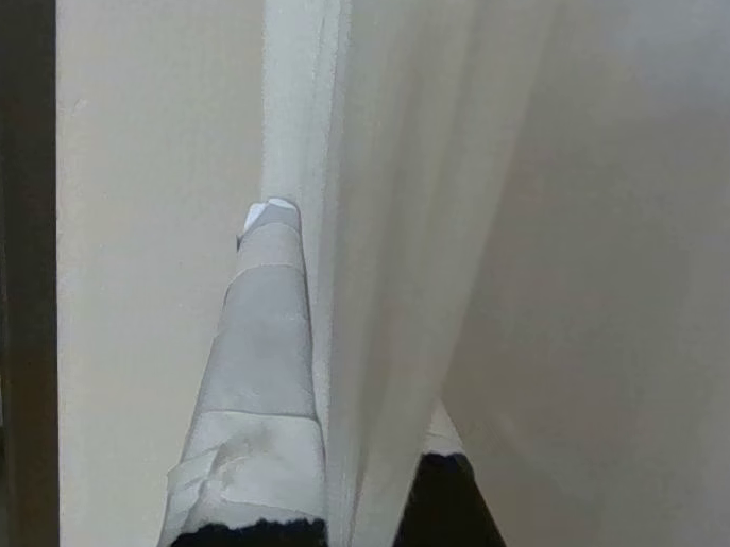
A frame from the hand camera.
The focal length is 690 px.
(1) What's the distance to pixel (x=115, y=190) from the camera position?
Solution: 10.1 in.
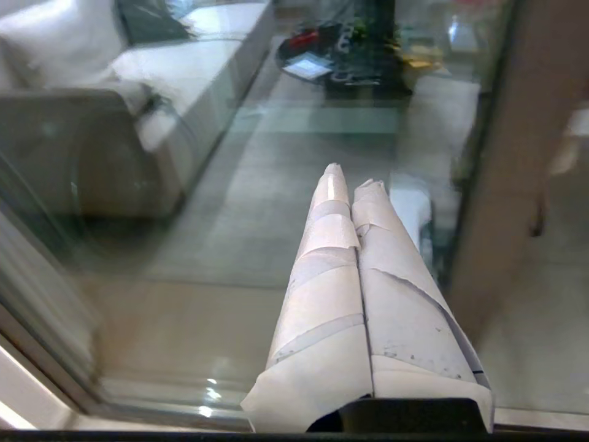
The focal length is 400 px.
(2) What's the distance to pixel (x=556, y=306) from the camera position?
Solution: 50.4 in.
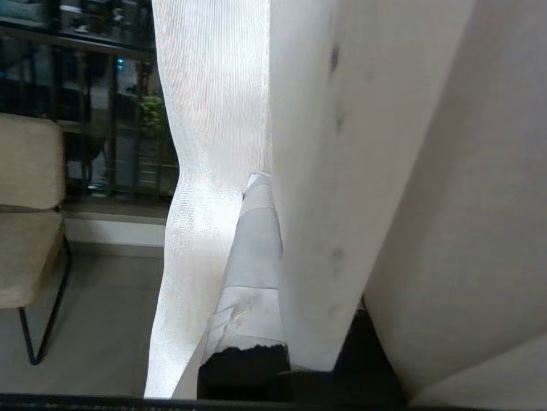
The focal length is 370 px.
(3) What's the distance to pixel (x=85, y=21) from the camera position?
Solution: 55.2 in.
